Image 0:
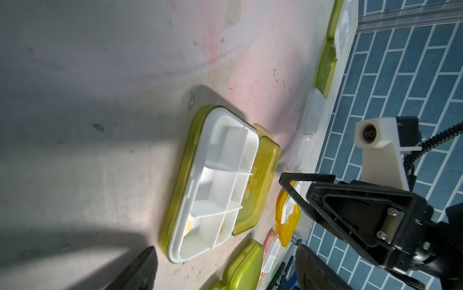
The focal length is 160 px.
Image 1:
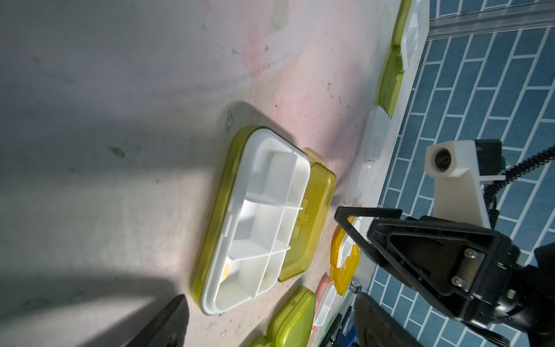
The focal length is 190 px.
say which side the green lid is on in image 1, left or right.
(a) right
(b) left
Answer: a
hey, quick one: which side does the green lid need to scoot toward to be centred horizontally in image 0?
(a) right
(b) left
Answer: b
